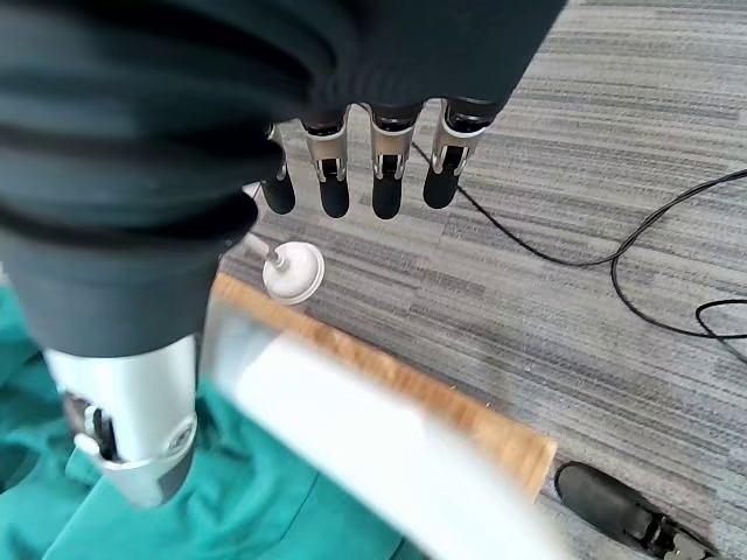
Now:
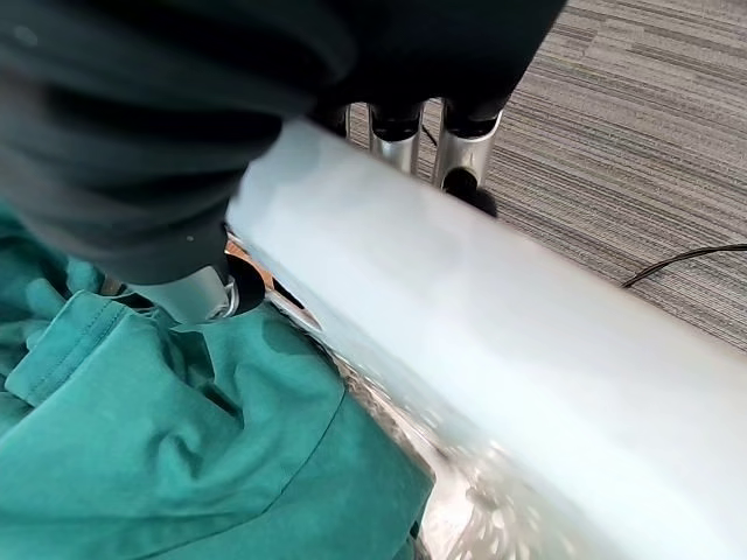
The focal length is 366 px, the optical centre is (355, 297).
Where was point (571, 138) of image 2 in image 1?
[544, 105]
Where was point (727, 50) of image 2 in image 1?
out of view
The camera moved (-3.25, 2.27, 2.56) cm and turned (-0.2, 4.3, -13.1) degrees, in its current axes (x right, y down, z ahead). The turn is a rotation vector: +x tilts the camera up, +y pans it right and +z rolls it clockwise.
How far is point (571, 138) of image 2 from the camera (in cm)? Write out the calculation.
In image 1: (544, 105)
Lens distortion: small
Without the rotation = (544, 105) rotated by (0.2, -4.3, 13.1) degrees = (548, 154)
Parallax in x = 548 - 571 = -23 px
Pixels from centre = 548 - 355 = 193 px
Depth = (focal length · move right - pixels from centre · move ahead) / parallax = (366 · (-3.25) - 193 · 2.56) / (-23) = (-1189.5 - 494.08) / (-23) = -1683.58 / (-23) = 73.2 cm
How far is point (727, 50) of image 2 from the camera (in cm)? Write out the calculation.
In image 1: out of view, so can't triangulate
Estimated depth ≈ 68.1 cm
